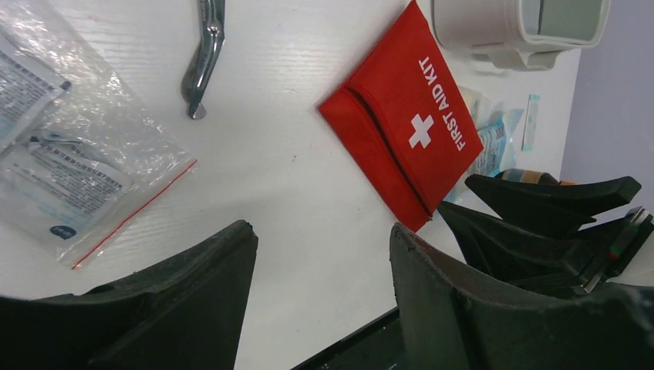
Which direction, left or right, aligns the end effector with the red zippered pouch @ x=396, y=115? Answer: right
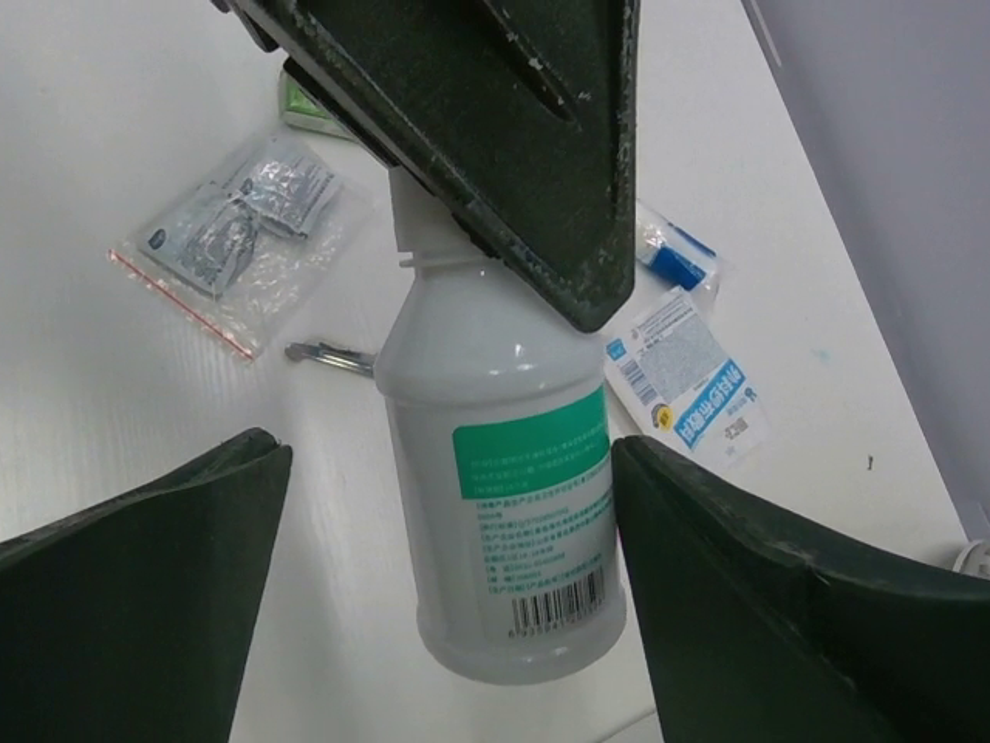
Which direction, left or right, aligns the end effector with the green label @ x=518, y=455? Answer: right
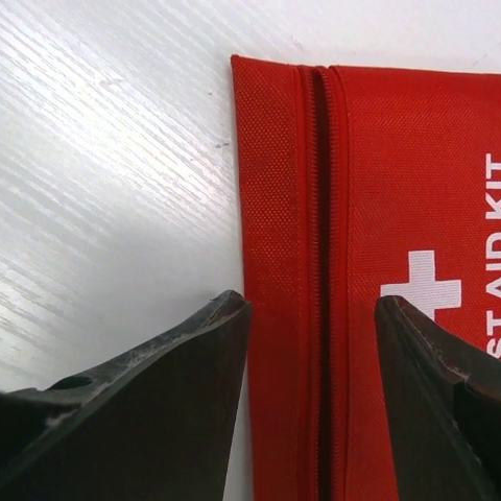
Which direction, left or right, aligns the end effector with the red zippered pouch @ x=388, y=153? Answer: right
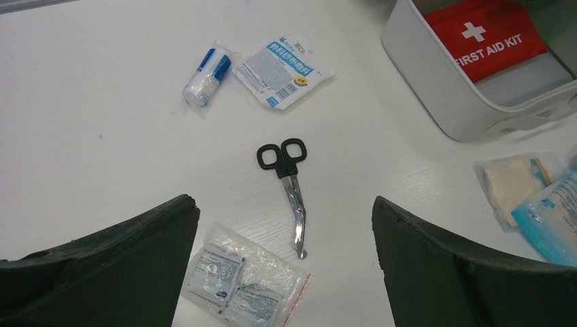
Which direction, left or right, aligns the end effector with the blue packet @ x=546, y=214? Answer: right
